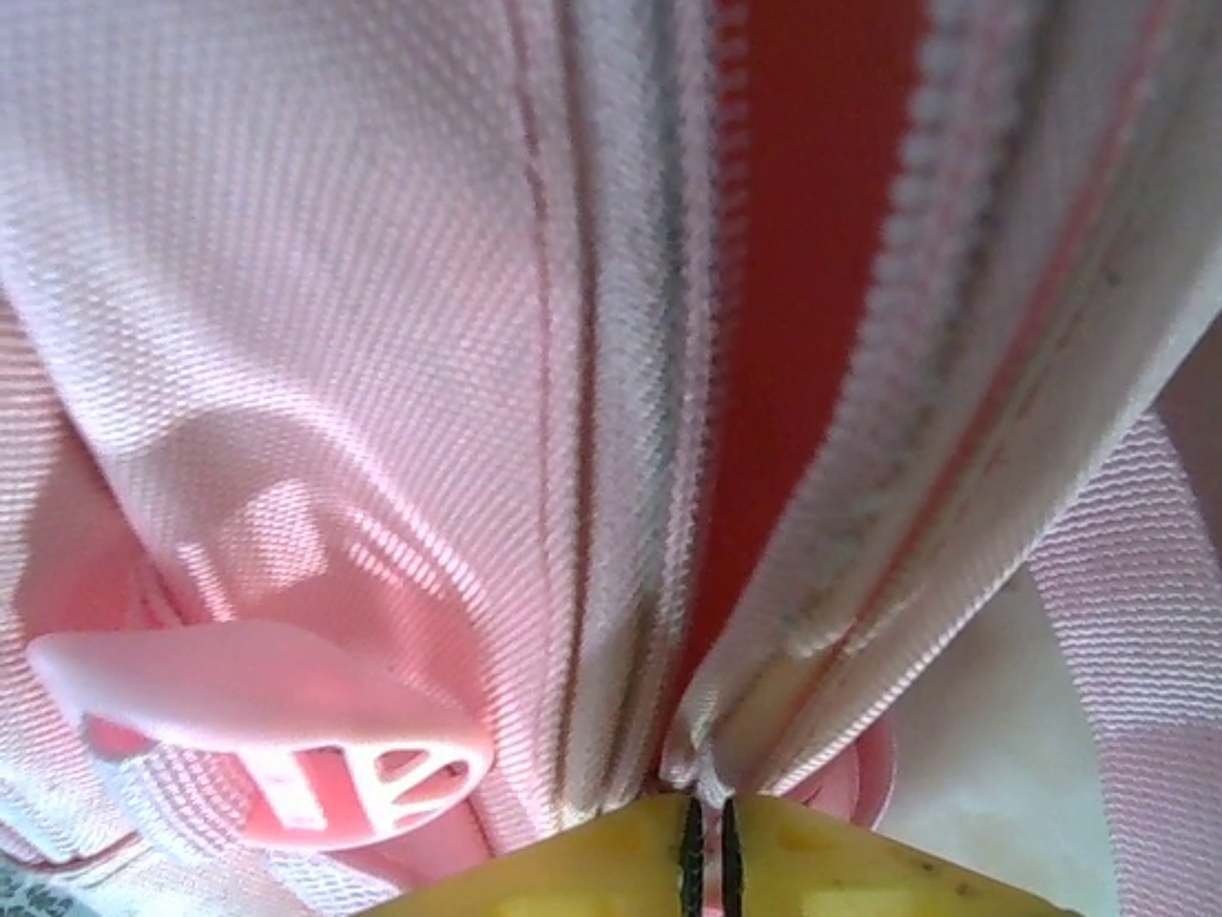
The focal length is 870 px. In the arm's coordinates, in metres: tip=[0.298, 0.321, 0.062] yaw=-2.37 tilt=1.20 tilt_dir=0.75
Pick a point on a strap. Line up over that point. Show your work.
Strap: at (1123, 570)
Spot straight below the gripper: (1087, 722)
Gap right in the picture ≈ 0.002 m
Gap up in the picture ≈ 0.023 m
Picture right, in the arm's axes = (cos(yaw), sin(yaw)) = (cos(-2.37), sin(-2.37)) = (-0.717, -0.697)
Picture up, in the arm's axes = (-sin(yaw), cos(yaw)) = (0.697, -0.717)
Move = gap right × picture right + gap up × picture up = 0.002 × (-0.717, -0.697) + 0.023 × (0.697, -0.717) = (0.015, -0.018) m
Target = tip + move = (0.298, 0.321) + (0.015, -0.018) = (0.313, 0.303) m
Distance to move = √(0.015² + (-0.018)²) = 0.023 m
Lined up already (within 0.02 m)? 0.023 ≥ 0.02, so no
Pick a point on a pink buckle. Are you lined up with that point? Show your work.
Pink buckle: at (350, 758)
Spot straight below the gripper: (1087, 722)
Gap right in the picture ≈ -0.011 m
Gap up in the picture ≈ 0.013 m (measured in the arm's xy plane; from this camera angle, the point appears below the landing spot)
Picture right, in the arm's axes = (cos(yaw), sin(yaw)) = (cos(-2.37), sin(-2.37)) = (-0.717, -0.697)
Picture up, in the arm's axes = (-sin(yaw), cos(yaw)) = (0.697, -0.717)
Move = gap right × picture right + gap up × picture up = -0.011 × (-0.717, -0.697) + 0.013 × (0.697, -0.717) = (0.017, -0.002) m
Target = tip + move = (0.298, 0.321) + (0.017, -0.002) = (0.315, 0.319) m
Distance to move = √(0.017² + (-0.002)²) = 0.017 m
Lined up (within 0.02 m)? 0.017 < 0.02, so yes
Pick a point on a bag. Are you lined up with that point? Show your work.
Bag: at (547, 377)
Spot straight below the gripper: (1087, 722)
Gap right in the picture ≈ -0.004 m
Gap up in the picture ≈ 0.052 m
Picture right, in the arm's axes = (cos(yaw), sin(yaw)) = (cos(-2.37), sin(-2.37)) = (-0.717, -0.697)
Picture up, in the arm's axes = (-sin(yaw), cos(yaw)) = (0.697, -0.717)
Move = gap right × picture right + gap up × picture up = -0.004 × (-0.717, -0.697) + 0.052 × (0.697, -0.717) = (0.039, -0.034) m
Target = tip + move = (0.298, 0.321) + (0.039, -0.034) = (0.337, 0.287) m
Distance to move = √(0.039² + (-0.034)²) = 0.052 m
Lined up (within 0.02 m)? 0.052 ≥ 0.02, so no
